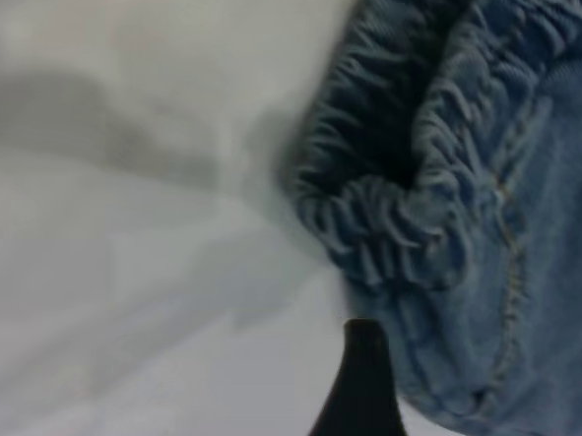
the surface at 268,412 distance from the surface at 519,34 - 0.119 metres
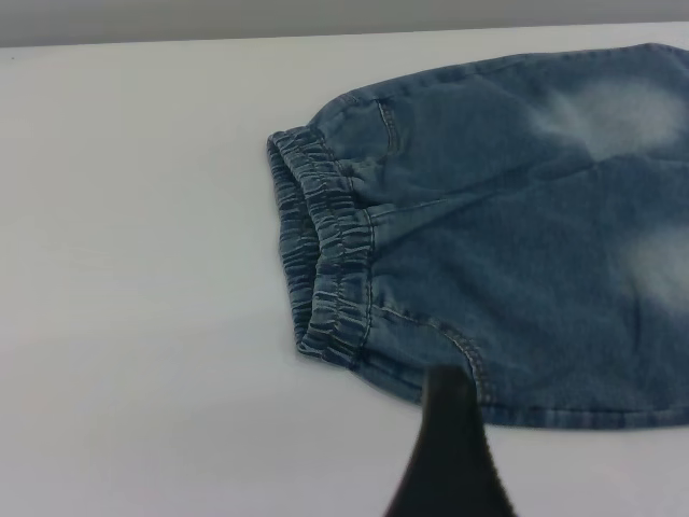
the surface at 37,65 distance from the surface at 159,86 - 0.119 metres
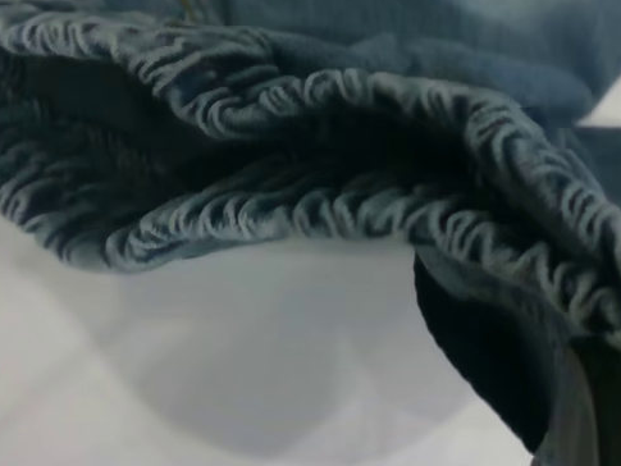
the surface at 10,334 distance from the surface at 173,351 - 0.059 metres
